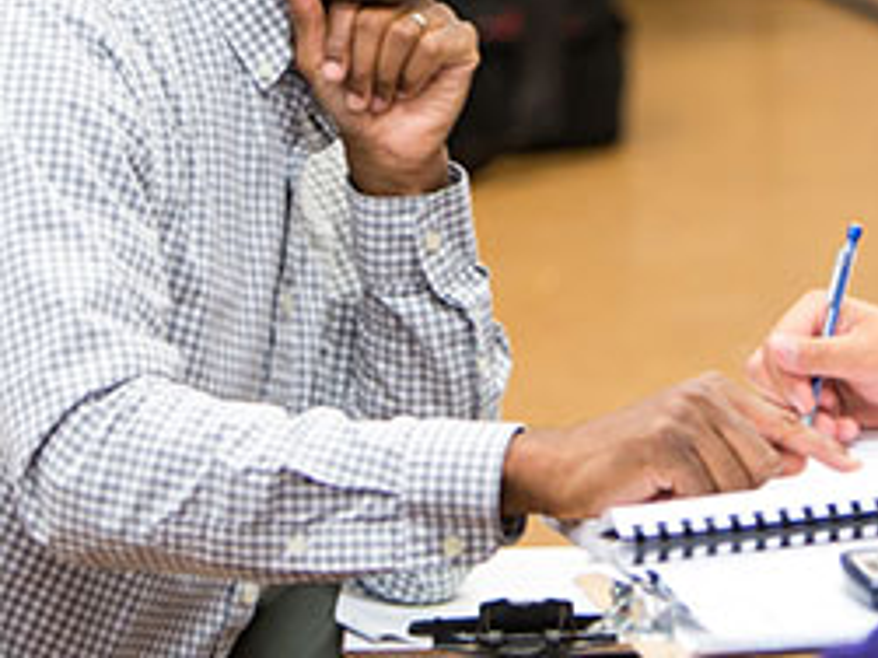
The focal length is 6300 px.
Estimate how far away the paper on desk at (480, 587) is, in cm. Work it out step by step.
Edges: (340, 627), (600, 570)
Physical size ≈ 20.7 cm
Size in the image = √((600 − 340)² + (627 − 570)²) = 266 px
Distance from the camera = focal length × physical size / size in the image = 6300 × 20.7 / 266 = 490.3 cm
